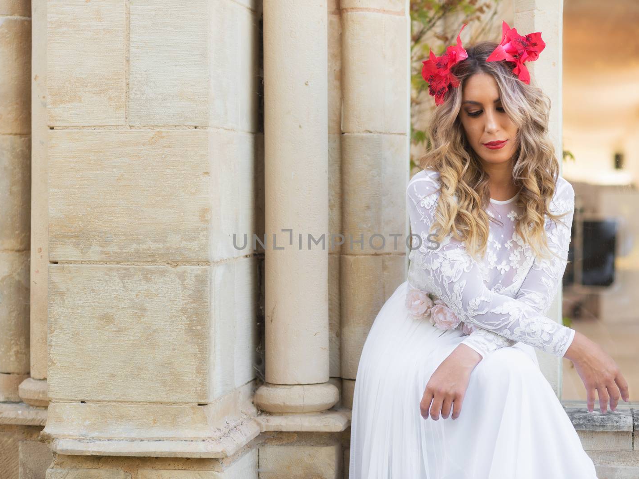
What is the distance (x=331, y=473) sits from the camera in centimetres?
235

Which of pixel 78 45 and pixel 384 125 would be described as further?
pixel 384 125

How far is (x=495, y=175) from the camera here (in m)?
2.15

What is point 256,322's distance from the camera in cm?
244

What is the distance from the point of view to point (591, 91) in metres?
6.09

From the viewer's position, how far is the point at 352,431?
2.15 metres

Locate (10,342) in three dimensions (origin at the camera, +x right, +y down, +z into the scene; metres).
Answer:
(-1.15, 0.38, 2.60)

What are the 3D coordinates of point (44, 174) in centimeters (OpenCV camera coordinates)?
(-95, -22, 242)

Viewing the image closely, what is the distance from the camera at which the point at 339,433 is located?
240 centimetres

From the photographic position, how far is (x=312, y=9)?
2294 mm

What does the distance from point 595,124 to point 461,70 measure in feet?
15.5

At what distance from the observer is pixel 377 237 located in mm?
2477

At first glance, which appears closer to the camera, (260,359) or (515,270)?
(515,270)

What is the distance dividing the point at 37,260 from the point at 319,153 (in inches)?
41.5

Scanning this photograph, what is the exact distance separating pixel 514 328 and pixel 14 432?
1824 millimetres

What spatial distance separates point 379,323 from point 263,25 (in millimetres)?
1083

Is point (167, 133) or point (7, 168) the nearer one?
point (167, 133)

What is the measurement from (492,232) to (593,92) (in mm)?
4623

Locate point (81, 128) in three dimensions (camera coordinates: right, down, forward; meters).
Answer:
(-0.70, -0.33, 2.06)

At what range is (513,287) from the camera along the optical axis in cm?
206

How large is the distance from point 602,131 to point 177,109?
5149 mm
